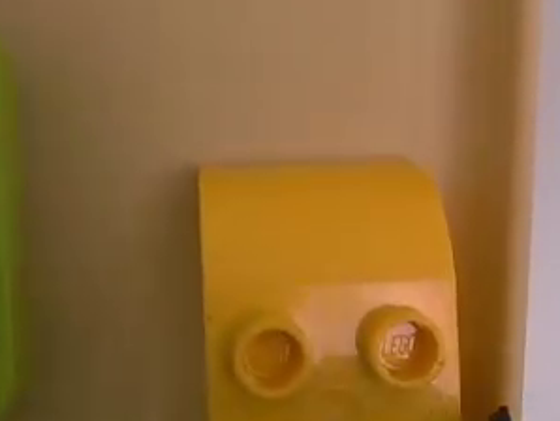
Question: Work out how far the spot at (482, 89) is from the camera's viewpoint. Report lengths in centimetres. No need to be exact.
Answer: 11 centimetres

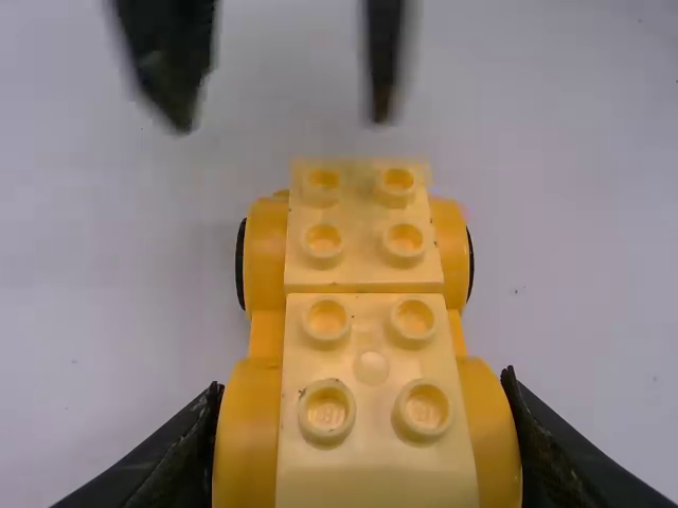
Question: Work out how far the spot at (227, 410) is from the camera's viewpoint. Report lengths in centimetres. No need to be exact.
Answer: 7 centimetres

